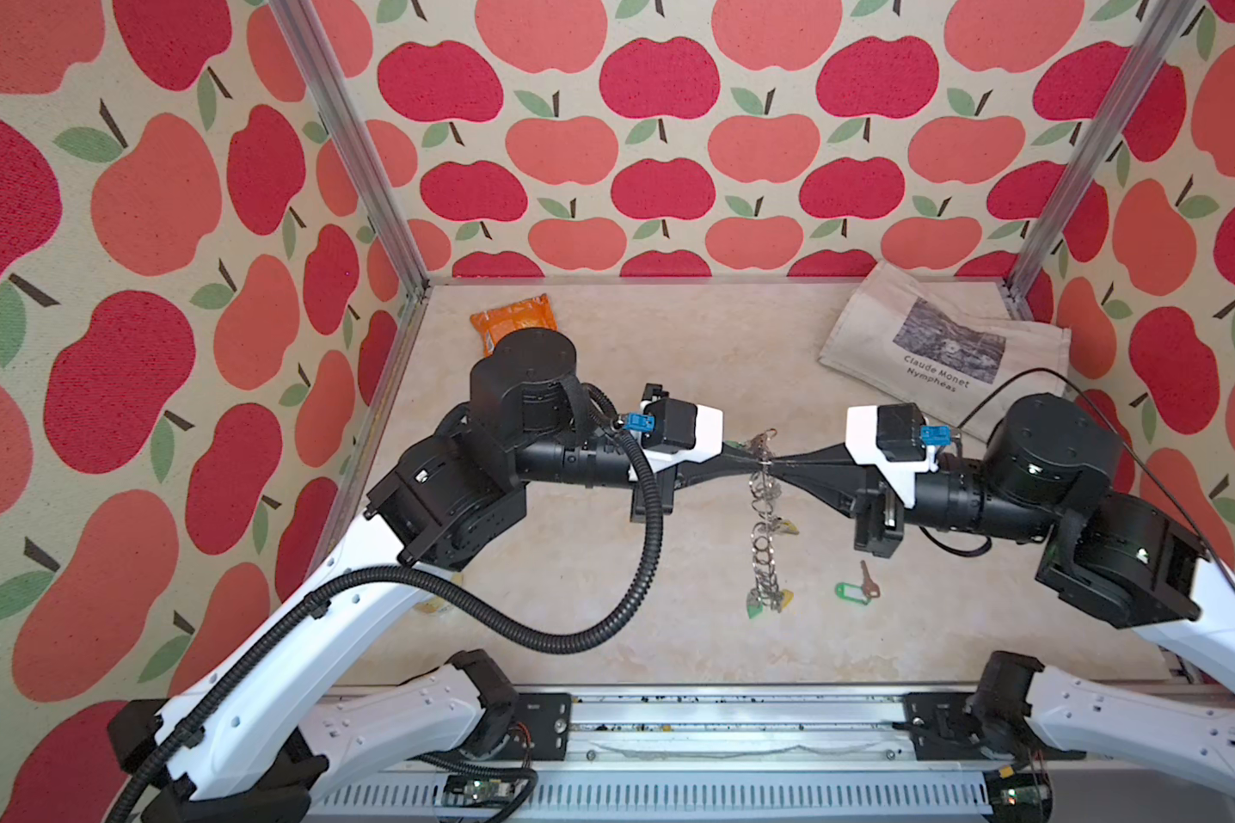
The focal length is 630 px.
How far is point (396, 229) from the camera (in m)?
1.168
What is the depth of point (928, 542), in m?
0.530
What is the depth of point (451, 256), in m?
1.246
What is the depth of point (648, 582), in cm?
33.8
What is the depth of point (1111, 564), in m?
0.416
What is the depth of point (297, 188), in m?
0.915
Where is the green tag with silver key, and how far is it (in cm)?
(863, 593), 84.9 cm
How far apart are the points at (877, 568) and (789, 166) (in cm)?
66.6
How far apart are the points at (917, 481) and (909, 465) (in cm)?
5.5
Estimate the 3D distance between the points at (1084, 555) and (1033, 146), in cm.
84.0
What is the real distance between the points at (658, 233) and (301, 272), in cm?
59.7
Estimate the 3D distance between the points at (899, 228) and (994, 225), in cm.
18.1
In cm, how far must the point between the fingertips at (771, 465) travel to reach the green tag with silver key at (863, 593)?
44.6
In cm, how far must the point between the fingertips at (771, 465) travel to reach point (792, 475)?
1.9
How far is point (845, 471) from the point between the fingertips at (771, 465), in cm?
6.5
